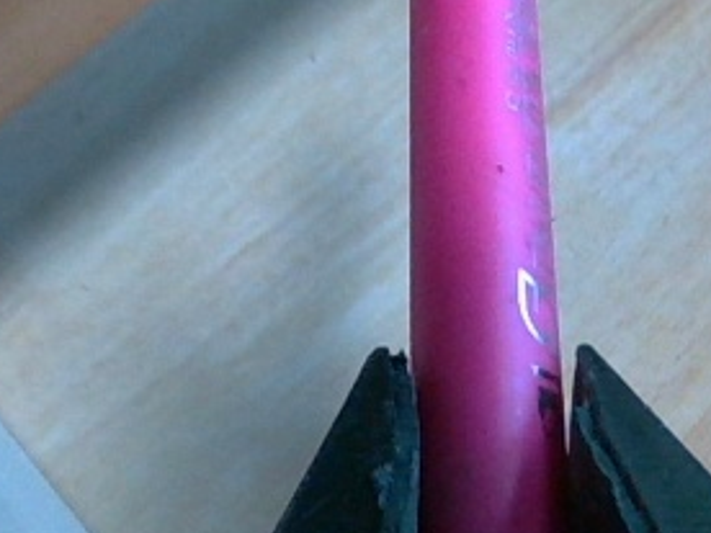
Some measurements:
Prompt: Give the depth of the pink marker at <477, 184> relative to the camera. Report lengths in mm. Answer in JSON.
Response: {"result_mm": 106}

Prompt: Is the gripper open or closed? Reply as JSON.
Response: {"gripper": "closed around an object"}

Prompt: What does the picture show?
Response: A close view of a smooth cylindrical object between two dark gripper fingers, above a pale surface with wood-like grain.

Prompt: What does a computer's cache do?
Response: It keeps frequently used data close at hand so it can be accessed faster.

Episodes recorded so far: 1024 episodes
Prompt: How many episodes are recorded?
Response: 1024 episodes

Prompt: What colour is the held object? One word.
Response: Pink

